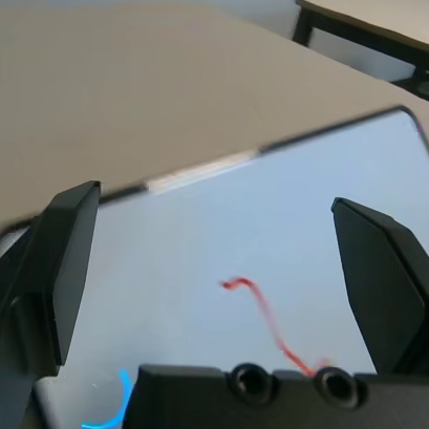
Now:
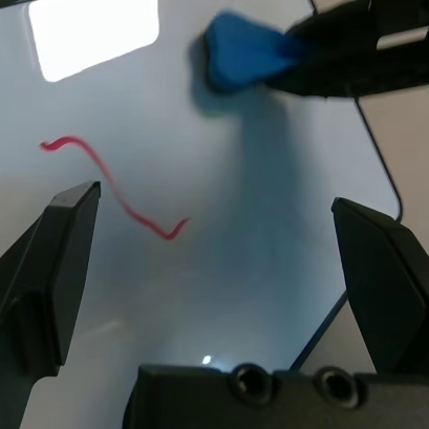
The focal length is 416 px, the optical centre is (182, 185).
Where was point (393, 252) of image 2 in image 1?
on the gripper
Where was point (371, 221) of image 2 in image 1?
on the gripper
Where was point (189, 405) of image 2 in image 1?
on the gripper
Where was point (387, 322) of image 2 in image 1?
on the gripper
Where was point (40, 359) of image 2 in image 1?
on the gripper
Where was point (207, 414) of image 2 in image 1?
on the gripper
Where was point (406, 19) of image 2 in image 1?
out of view
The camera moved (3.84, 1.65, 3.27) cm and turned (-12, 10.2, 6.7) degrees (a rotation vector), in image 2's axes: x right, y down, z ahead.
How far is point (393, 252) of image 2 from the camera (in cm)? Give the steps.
In image 1: it moves with the camera, so can't triangulate
Estimated depth ≈ 9.2 cm
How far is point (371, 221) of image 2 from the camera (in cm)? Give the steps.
In image 1: it moves with the camera, so can't triangulate
Estimated depth ≈ 10.3 cm
